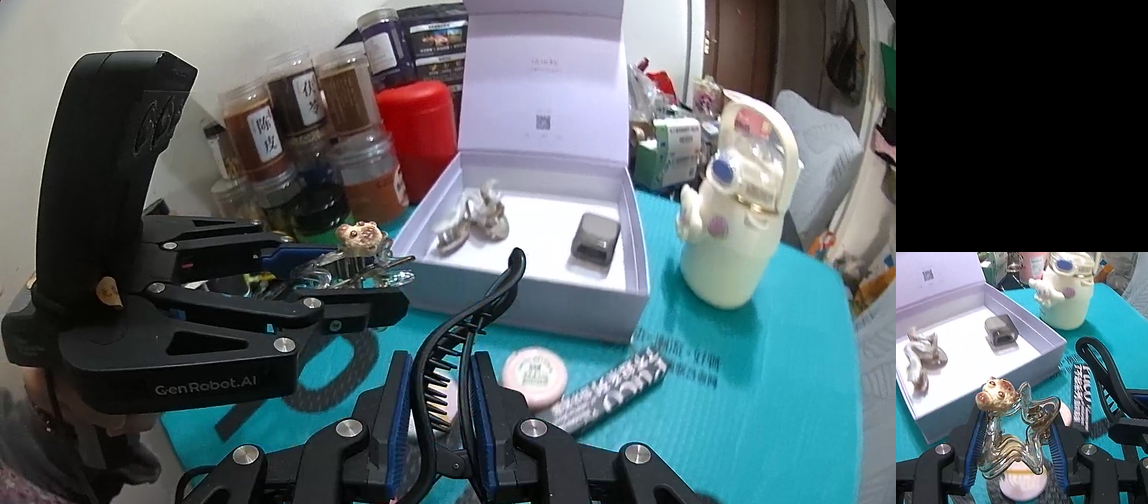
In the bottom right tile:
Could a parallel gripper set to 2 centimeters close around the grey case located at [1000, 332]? no
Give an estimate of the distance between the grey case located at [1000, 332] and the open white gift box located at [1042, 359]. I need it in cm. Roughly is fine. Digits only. 9
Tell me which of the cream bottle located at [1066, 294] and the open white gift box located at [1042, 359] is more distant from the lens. cream bottle
